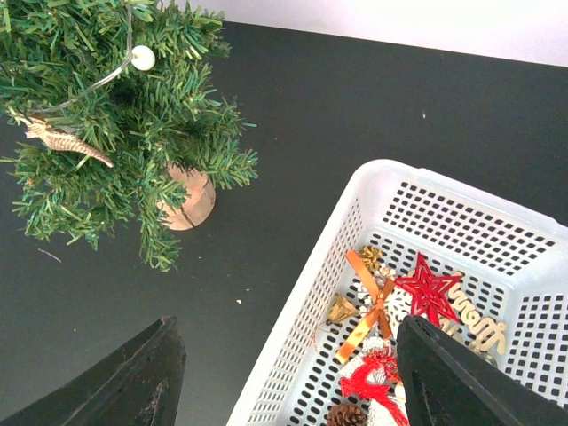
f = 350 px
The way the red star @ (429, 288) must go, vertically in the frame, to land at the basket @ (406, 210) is up.
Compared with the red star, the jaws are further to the left in the image.
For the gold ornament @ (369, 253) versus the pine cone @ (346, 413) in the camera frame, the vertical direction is up.
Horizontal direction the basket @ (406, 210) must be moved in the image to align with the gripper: left.
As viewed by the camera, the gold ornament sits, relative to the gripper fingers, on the right.
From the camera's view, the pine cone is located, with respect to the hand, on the right.
